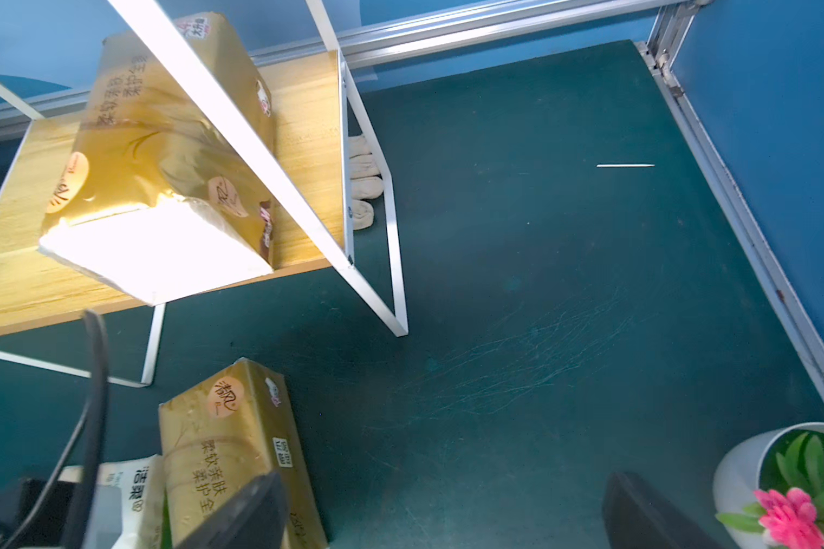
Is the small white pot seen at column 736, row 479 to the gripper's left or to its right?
right
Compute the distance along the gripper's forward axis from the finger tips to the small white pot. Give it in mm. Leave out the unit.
115
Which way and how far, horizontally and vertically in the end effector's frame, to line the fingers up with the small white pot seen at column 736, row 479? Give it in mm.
right by 209, then down by 135
